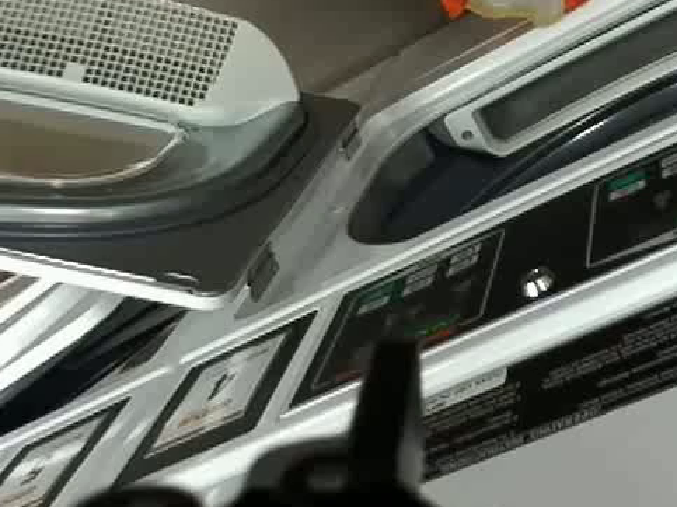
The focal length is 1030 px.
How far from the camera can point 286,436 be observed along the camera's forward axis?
1.930 feet

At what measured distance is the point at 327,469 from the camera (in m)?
0.118

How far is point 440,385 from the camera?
520 millimetres

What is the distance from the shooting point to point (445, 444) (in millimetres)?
473

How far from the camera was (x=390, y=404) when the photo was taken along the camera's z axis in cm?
13.5
